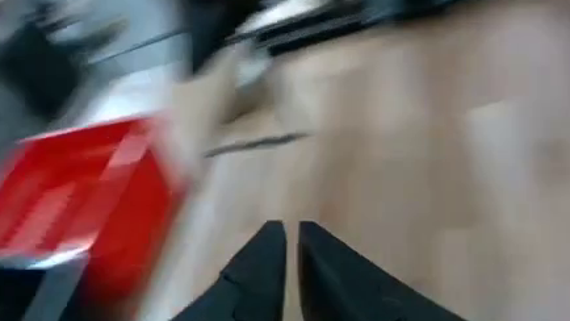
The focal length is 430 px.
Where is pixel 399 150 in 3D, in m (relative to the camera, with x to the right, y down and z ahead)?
(0.121, -0.010, 0.458)

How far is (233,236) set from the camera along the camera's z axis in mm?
472

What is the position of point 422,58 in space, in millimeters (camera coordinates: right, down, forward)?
(171, -127, 546)

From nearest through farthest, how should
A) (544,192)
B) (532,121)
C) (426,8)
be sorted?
1. (544,192)
2. (532,121)
3. (426,8)

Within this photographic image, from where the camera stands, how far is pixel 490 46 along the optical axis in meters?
0.51

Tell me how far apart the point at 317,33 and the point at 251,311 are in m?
0.65

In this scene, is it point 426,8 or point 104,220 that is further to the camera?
point 426,8

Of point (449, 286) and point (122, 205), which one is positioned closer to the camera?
point (122, 205)

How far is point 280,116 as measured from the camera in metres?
0.59

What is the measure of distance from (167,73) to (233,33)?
0.23 metres

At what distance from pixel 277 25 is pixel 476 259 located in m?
0.53

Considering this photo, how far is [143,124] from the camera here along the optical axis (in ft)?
0.91

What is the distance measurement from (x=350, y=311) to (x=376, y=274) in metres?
0.01

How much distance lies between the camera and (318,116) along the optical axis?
553 mm

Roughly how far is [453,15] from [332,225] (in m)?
0.34

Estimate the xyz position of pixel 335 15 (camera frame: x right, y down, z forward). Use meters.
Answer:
(0.079, -0.229, 0.682)

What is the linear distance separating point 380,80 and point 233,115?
215mm

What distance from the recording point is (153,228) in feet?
0.89

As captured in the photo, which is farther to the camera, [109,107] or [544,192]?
[109,107]

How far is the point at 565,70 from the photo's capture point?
440mm

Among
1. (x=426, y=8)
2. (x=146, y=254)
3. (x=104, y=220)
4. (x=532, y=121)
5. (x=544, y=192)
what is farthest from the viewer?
(x=426, y=8)

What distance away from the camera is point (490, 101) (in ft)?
1.48

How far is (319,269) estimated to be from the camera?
0.08m
